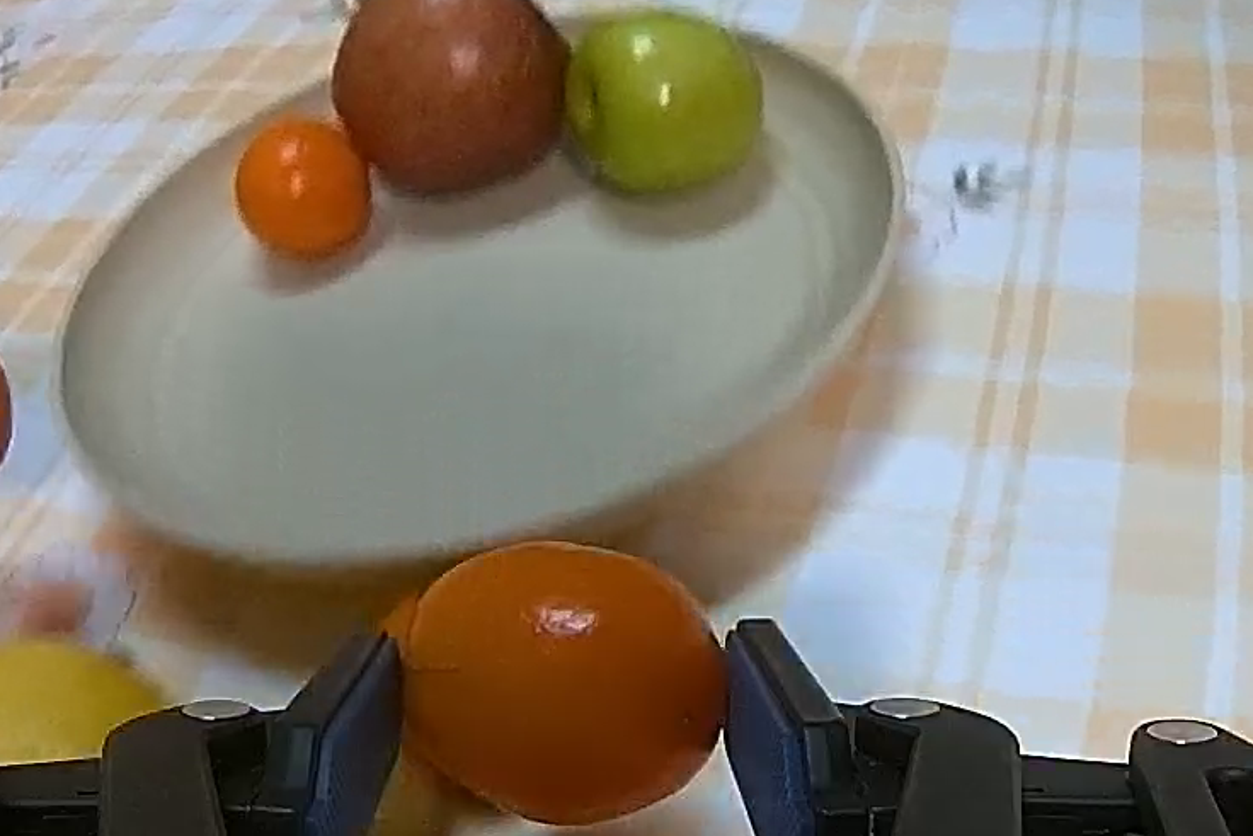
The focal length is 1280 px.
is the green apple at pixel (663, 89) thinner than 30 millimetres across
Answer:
No
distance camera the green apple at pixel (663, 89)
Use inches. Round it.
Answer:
11
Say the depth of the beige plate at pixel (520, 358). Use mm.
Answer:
282
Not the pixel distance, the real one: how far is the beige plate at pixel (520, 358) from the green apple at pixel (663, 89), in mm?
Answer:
70
